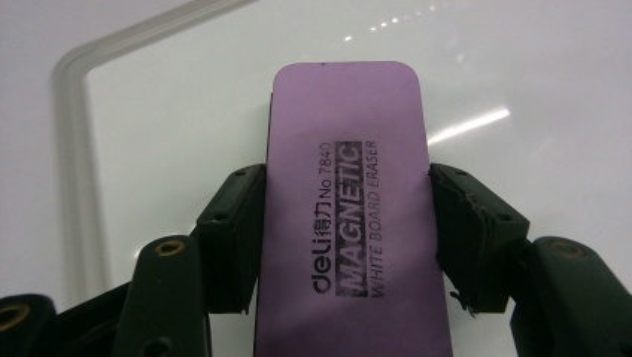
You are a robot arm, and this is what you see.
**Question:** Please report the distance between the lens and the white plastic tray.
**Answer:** approximately 5.2 inches

